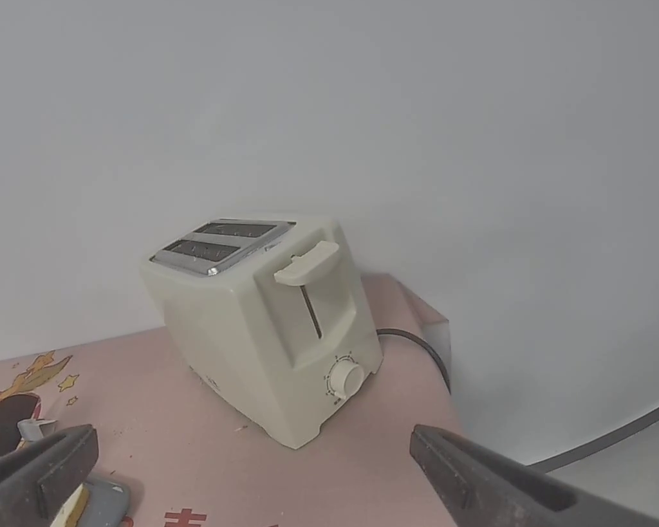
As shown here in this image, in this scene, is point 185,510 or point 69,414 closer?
point 185,510

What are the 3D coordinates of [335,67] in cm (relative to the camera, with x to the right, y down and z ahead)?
(1.5, -23.3, 37.1)

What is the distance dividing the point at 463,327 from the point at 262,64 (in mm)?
477

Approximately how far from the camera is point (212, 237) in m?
0.317

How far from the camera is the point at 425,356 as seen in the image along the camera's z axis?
33.1 centimetres

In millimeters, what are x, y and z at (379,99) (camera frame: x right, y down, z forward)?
(66, -198, 390)

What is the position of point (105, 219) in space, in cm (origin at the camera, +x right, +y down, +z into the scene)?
(-32.8, -6.9, 42.3)

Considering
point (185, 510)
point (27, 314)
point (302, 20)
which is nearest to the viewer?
point (185, 510)

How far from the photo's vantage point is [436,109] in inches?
15.67

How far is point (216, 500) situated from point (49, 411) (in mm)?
341

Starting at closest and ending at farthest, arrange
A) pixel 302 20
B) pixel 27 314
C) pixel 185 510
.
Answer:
pixel 185 510 < pixel 302 20 < pixel 27 314

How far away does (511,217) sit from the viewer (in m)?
0.462

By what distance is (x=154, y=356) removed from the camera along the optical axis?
1.425 ft

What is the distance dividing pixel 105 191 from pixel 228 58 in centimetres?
25.5

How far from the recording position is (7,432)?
27.5 centimetres

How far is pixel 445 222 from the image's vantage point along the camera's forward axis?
45.9 centimetres

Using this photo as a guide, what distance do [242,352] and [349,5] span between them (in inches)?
15.49

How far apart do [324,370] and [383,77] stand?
1.105 feet

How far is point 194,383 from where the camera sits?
36.7cm

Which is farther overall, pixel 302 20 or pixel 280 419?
pixel 302 20

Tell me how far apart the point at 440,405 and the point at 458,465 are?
0.709 feet

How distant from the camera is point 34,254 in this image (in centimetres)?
43.4
